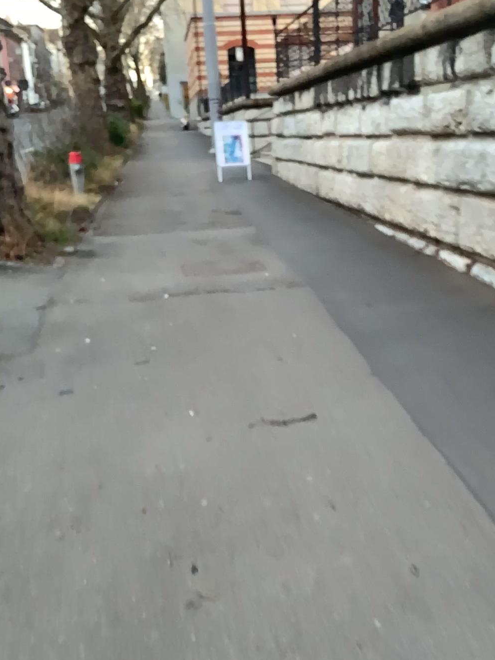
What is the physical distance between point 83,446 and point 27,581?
41.6 inches

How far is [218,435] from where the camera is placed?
12.0 feet

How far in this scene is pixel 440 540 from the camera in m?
2.69

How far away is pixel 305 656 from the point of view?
2191 mm

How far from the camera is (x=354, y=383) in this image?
418cm

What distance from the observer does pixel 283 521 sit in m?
2.89

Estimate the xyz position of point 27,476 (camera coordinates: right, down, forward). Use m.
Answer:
(-0.92, 0.62, 3.43)

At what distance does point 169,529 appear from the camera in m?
2.90

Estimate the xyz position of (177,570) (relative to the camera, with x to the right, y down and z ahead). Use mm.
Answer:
(-226, 782, 2639)

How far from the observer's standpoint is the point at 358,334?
16.3 ft

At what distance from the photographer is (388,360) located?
449 cm

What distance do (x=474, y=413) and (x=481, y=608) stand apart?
4.90 ft

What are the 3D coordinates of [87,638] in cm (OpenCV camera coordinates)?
(-46, 89, 235)

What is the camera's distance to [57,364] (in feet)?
15.8
